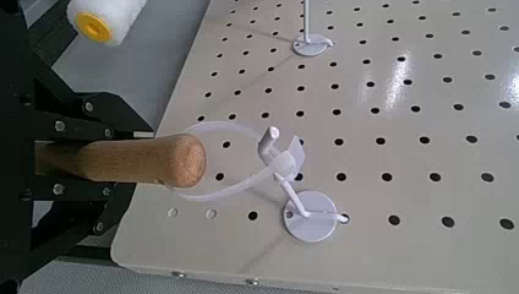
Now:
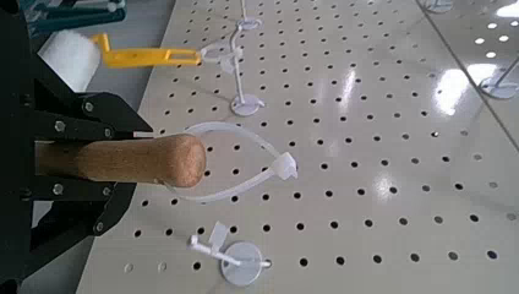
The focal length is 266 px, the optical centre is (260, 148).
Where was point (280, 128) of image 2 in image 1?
[354, 68]
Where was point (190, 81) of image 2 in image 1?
[245, 25]
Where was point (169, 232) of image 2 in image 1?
[220, 176]
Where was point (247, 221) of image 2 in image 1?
[318, 167]
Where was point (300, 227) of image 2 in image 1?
[386, 177]
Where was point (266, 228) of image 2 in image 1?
[340, 177]
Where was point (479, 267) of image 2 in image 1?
out of view
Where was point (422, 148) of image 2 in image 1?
out of view
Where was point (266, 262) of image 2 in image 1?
[342, 217]
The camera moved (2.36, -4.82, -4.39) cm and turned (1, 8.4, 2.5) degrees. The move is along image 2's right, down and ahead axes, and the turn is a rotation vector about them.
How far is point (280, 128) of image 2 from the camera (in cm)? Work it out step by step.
In image 1: (354, 68)
Lens distortion: small
Corrected for the turn = (354, 68) rotated by (-1, -8.4, -2.5) degrees = (308, 73)
Shift in y = 73 − 128 = -55 px
Pixels from centre = 73 − 148 = -75 px
Depth = (focal length × move down − pixels from centre × move ahead) / shift = (266 × (-4.82) − (-75) × (-4.39)) / (-55) = (-1282.12 − 329.25) / (-55) = -1611.37 / (-55) = 29.3 cm
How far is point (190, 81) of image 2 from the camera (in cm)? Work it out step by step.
In image 1: (245, 25)
Lens distortion: small
Corrected for the turn = (245, 25) rotated by (-1, -8.4, -2.5) degrees = (200, 30)
Shift in y = 30 − 81 = -51 px
Pixels from centre = 30 − 148 = -118 px
Depth = (focal length × move down − pixels from centre × move ahead) / shift = (266 × (-4.82) − (-118) × (-4.39)) / (-51) = (-1282.12 − 518.02) / (-51) = -1800.14 / (-51) = 35.3 cm
